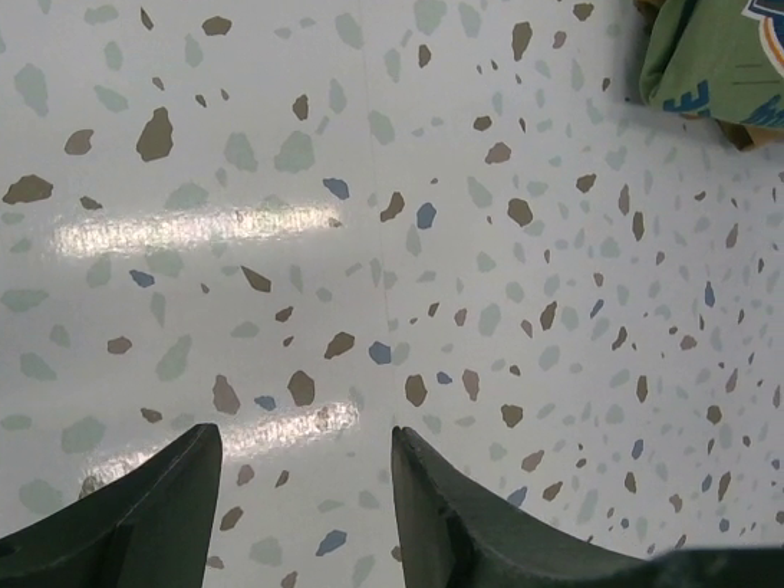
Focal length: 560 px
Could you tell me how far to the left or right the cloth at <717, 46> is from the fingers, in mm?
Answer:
238 mm to the right, roughly.
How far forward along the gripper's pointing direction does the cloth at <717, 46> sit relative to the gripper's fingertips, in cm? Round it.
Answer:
27 cm more.
